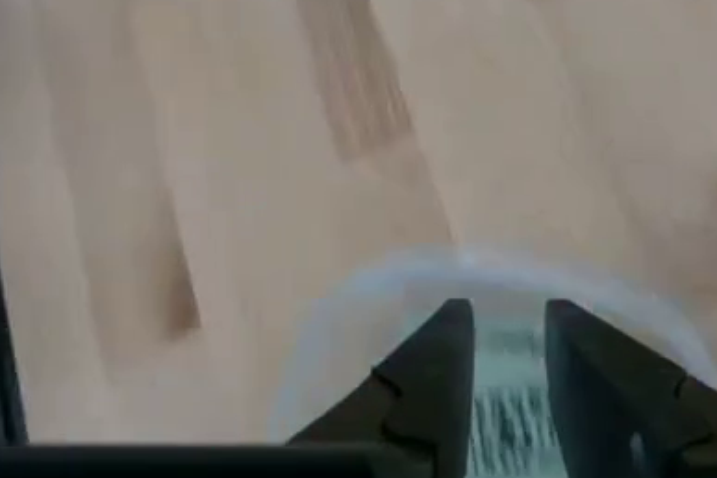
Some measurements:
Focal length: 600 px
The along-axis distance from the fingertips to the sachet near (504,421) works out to 34 mm.
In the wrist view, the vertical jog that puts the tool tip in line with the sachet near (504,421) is 49 mm down.
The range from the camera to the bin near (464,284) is 173 mm.
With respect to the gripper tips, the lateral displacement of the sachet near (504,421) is 5 mm right.
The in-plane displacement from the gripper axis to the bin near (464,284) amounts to 6 mm left and 22 mm down.
